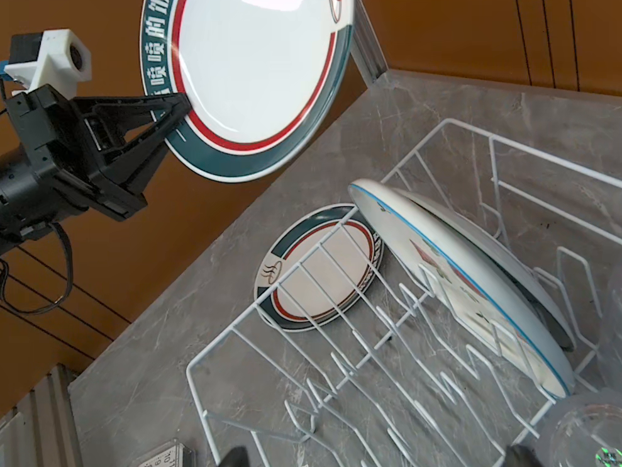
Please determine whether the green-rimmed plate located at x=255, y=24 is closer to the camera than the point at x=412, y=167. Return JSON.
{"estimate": true}
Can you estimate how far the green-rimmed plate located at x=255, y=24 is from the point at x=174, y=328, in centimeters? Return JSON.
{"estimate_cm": 43.7}
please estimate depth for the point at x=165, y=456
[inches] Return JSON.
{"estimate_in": 18.4}
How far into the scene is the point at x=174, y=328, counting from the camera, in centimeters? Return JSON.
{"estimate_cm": 63.4}
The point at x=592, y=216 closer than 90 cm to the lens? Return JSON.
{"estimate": true}
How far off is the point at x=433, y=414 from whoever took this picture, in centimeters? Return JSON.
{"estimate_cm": 35.9}
